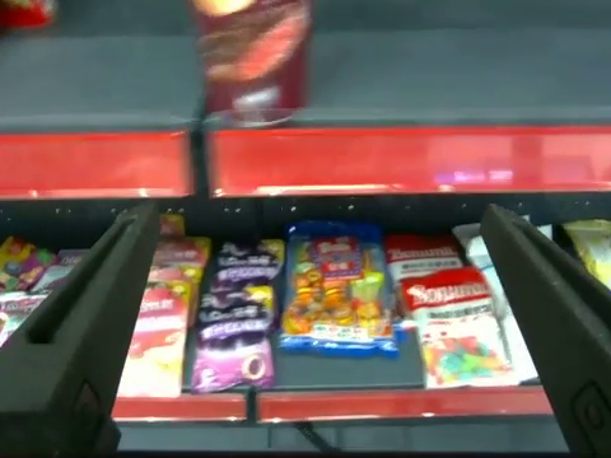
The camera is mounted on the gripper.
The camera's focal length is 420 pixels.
1. Find the depth of the spot at <309, 205>. Roughly is fine.
Roughly 705 millimetres
2. Identify whichever of the spot at <197, 388> and the spot at <60, 308> lies farther from the camera.
The spot at <197, 388>
3. Is the spot at <325, 342> or the spot at <437, 19> the nearer one?
The spot at <437, 19>
